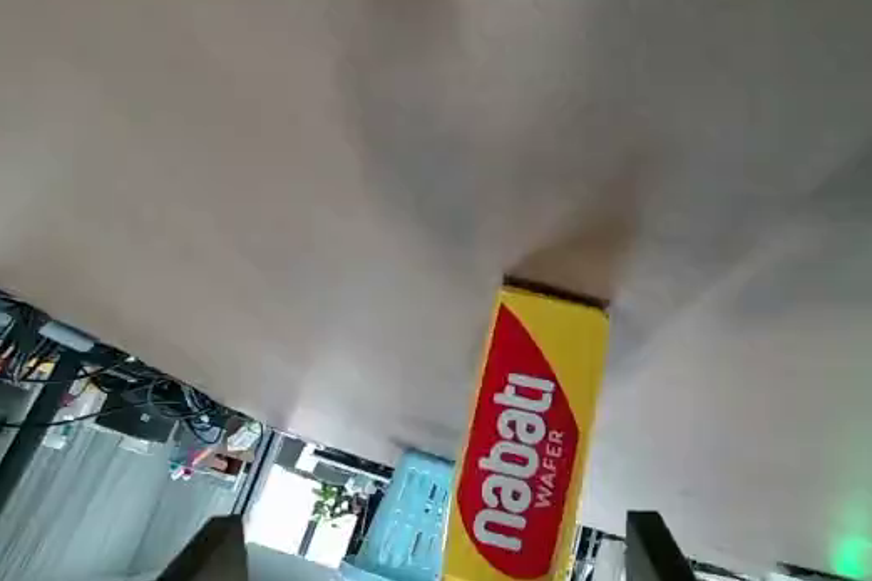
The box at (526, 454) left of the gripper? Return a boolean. false
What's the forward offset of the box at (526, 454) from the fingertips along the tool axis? around 1.0 inches
